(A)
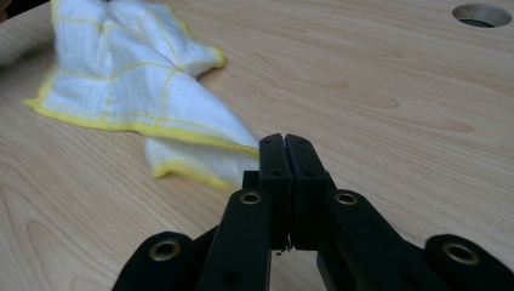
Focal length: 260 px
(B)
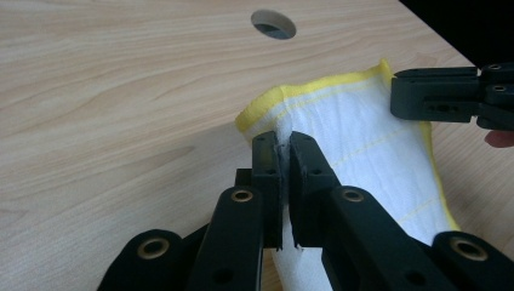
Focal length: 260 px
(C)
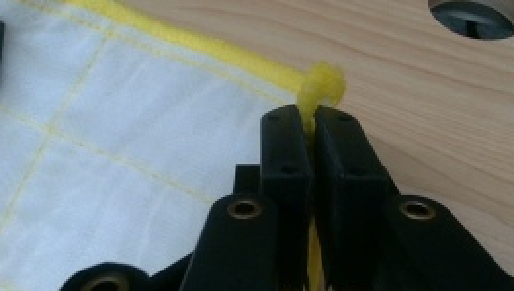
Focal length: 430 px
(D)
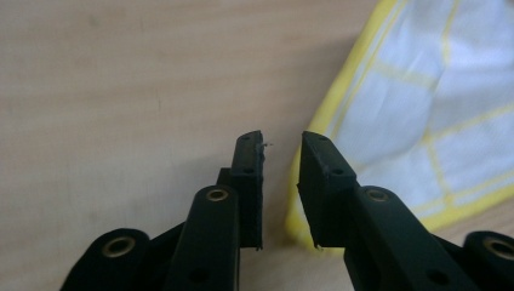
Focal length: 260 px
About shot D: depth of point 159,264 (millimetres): 63
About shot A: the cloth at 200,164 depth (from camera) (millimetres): 174
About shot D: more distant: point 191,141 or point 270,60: point 270,60
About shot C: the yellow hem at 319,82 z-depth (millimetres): 107
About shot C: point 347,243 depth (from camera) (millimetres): 76
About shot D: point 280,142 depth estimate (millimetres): 148
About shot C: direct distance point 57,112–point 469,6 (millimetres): 220
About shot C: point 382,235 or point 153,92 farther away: point 153,92
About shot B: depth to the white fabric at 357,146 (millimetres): 146
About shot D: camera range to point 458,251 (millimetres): 62
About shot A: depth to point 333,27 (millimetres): 280
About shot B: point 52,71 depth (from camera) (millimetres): 178
